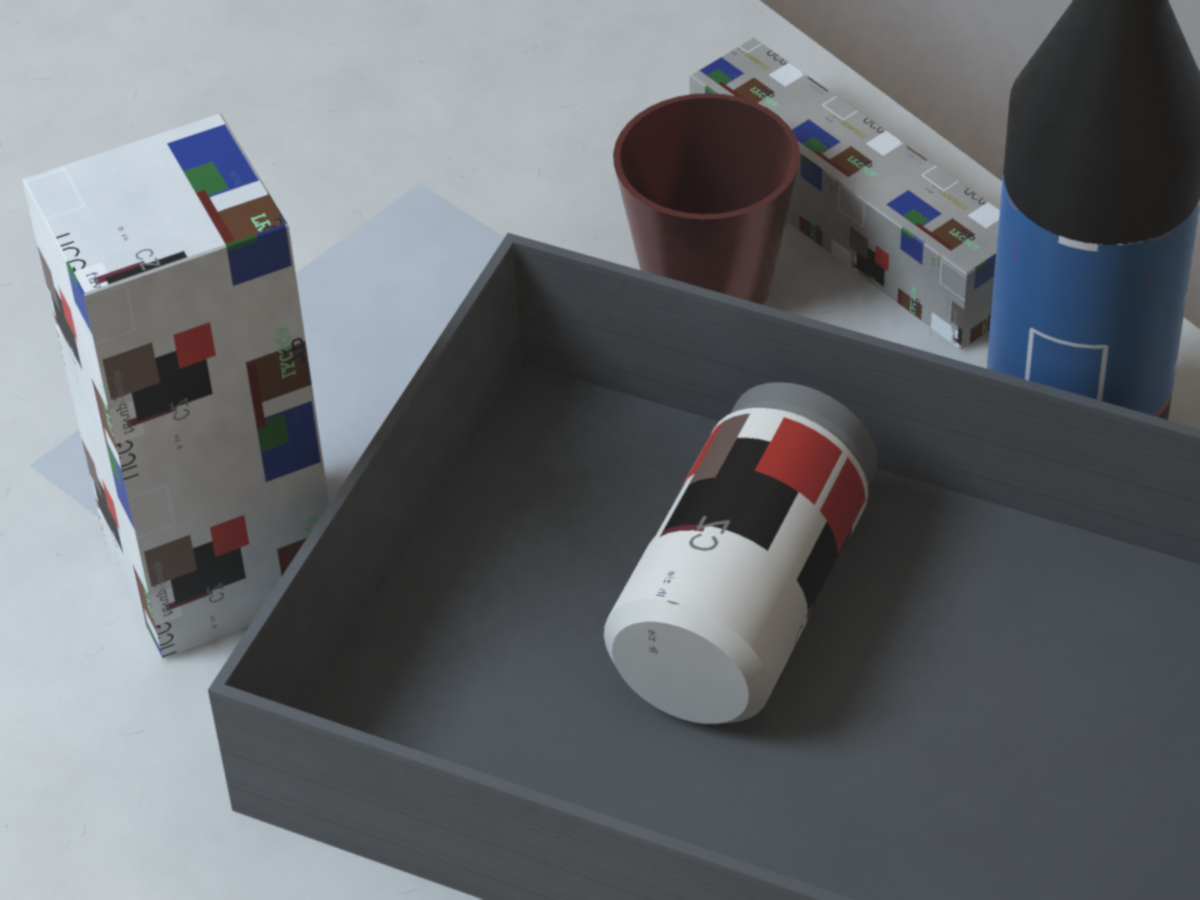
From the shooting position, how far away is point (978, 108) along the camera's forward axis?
1.854 meters

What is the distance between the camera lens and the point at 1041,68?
115.9 centimetres

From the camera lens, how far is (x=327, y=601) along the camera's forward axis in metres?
1.218

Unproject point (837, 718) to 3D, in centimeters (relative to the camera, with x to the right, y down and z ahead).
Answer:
(9.2, 10.4, 121.6)

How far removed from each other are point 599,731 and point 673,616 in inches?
2.79

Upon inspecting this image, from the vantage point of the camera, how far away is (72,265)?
3.641 ft

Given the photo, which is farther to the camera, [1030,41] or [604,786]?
[1030,41]

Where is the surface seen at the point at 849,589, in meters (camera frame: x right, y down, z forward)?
(0.100, 0.056, 1.260)

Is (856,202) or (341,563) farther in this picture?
(856,202)

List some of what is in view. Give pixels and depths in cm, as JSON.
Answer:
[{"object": "cup", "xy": [708, 176], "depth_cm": 137.8}, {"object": "box", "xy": [184, 372], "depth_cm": 114.7}]

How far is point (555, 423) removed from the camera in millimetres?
1327

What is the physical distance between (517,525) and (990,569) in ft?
0.636

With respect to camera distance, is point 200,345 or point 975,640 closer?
point 200,345

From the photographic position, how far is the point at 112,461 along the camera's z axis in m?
1.183

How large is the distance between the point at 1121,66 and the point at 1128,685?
247mm

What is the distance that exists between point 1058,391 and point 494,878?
29.4 cm

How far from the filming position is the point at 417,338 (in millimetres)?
1368

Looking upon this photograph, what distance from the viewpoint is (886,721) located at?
121.5 cm
